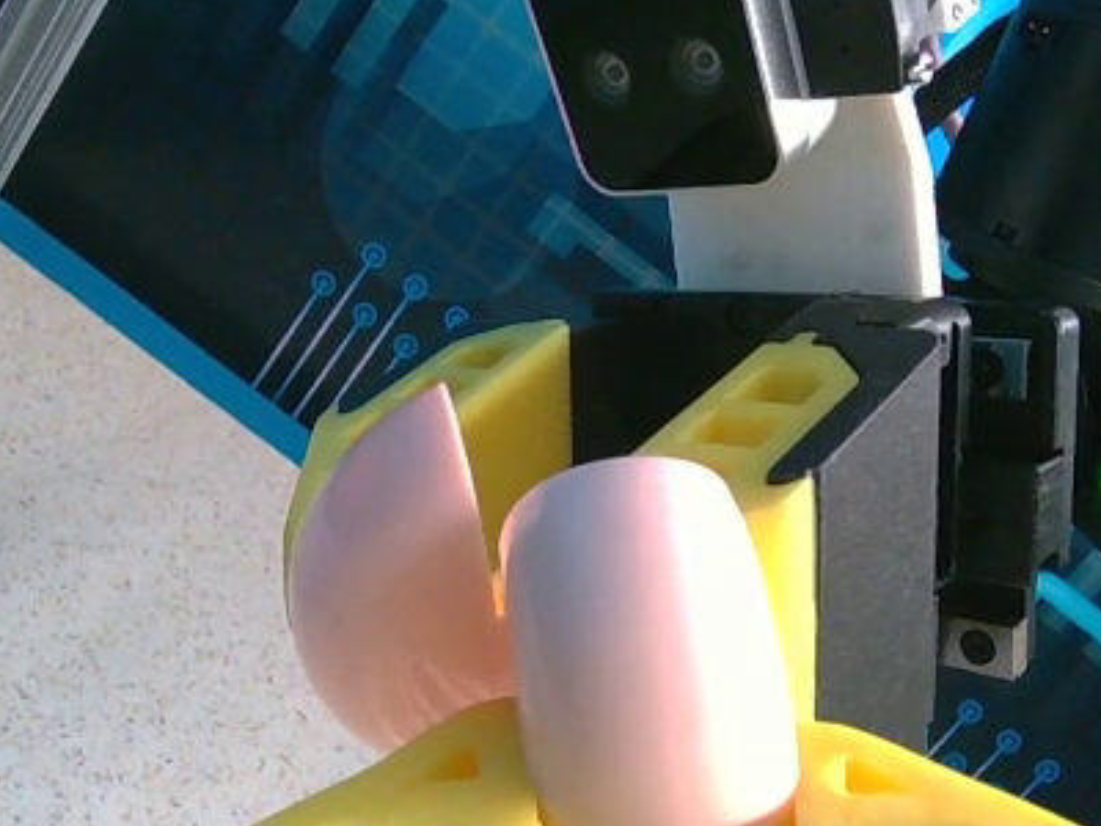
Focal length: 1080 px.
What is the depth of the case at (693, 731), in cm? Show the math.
Actual span ≈ 1.9 cm
Endpoints: (527, 759), (793, 715)
Span in pixels = √((793 - 527)² + (759 - 715)²) = 270 px
Depth = focal length × actual span / span in pixels = 1080 × 1.9 / 270 = 7.6 cm
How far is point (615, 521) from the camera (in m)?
0.079
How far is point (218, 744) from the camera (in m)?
0.478
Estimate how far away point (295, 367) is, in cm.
77.6
